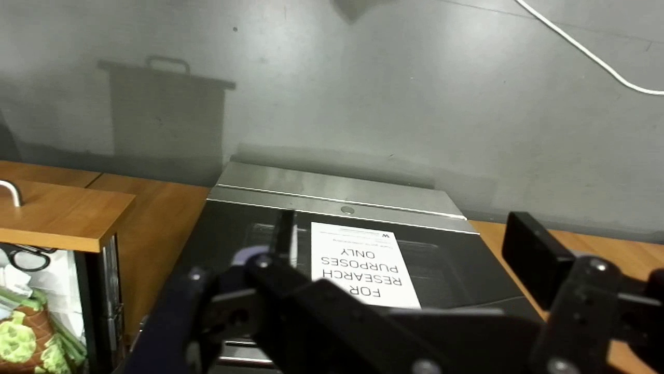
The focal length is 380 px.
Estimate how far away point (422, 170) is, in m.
1.37
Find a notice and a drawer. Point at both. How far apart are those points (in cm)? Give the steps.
Notice: at (365, 267), depth ≈ 84.1 cm
Drawer: at (68, 212), depth ≈ 49.2 cm
Offset across the image ≈ 44.0 cm
Depth offset = 84.1 - 49.2 = 34.9 cm
Distance = √(offset across the image² + depth offset²) = √(44.0² + 34.9²) = 56.2 cm
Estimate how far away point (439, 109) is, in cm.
128.0
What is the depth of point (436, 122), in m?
1.30
